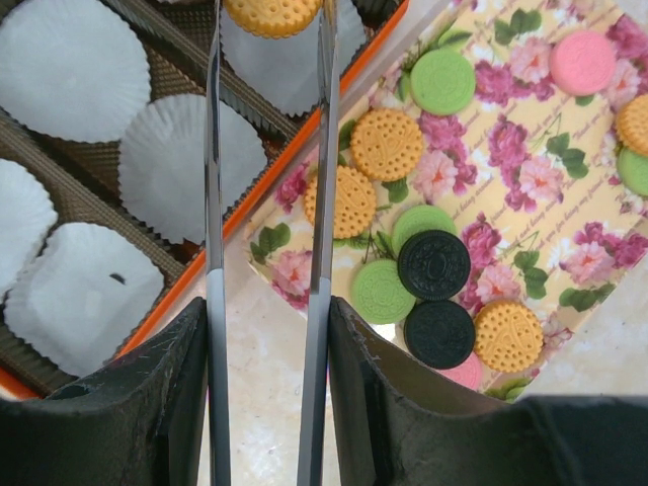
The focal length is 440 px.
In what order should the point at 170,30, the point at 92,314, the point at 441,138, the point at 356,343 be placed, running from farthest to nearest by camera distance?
the point at 441,138, the point at 92,314, the point at 170,30, the point at 356,343

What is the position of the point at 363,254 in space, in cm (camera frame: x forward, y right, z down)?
(30.4, 2.7, 0.8)

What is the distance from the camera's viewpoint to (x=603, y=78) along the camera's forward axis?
32.0 cm

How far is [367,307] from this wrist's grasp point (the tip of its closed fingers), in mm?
157

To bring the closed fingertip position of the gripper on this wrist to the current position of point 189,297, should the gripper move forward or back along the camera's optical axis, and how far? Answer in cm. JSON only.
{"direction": "forward", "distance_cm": 14.1}

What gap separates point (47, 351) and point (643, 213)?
421 millimetres

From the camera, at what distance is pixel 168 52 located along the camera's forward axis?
0.263 m

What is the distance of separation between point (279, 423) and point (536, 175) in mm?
249

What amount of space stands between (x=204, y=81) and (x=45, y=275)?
0.543 ft

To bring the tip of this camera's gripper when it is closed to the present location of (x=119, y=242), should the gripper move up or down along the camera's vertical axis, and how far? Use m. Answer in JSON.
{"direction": "up", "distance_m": 0.022}

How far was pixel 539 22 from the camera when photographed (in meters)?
0.321

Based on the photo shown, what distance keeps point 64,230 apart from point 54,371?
89 mm

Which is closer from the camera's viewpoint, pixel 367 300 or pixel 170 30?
pixel 170 30

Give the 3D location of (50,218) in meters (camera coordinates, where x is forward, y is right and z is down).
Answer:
(0.268, -0.178, -0.016)

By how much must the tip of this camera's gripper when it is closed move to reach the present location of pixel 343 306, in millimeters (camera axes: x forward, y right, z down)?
(-19, 23, -3)

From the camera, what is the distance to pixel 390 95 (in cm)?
30.7

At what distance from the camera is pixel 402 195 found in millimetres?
307

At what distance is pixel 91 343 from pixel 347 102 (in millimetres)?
238

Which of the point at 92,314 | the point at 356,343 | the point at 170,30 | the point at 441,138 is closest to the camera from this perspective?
the point at 356,343

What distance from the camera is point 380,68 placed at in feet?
1.007

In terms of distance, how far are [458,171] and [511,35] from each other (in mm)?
104

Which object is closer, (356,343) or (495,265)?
(356,343)

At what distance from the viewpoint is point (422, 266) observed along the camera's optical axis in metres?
0.287

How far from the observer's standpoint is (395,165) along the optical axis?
0.294 metres

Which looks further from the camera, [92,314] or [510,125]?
[510,125]

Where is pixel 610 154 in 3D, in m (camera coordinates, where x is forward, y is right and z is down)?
(0.328, 0.202, -0.063)

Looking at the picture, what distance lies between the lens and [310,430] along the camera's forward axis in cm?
11.3
